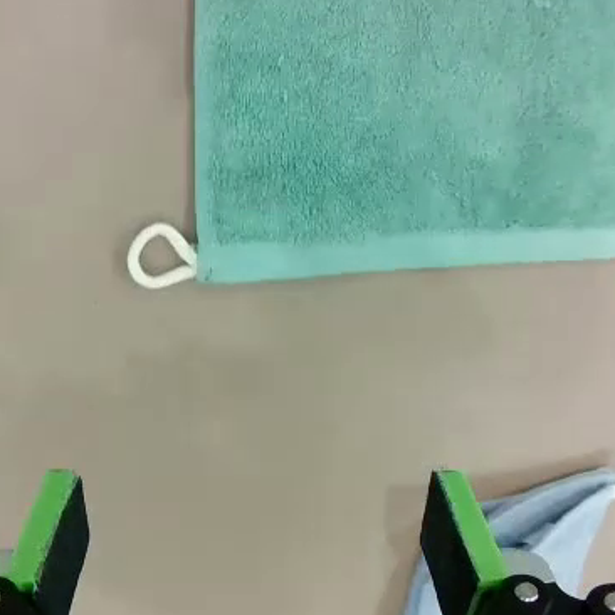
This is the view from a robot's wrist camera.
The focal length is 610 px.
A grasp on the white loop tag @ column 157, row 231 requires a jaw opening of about 0.03 metres.
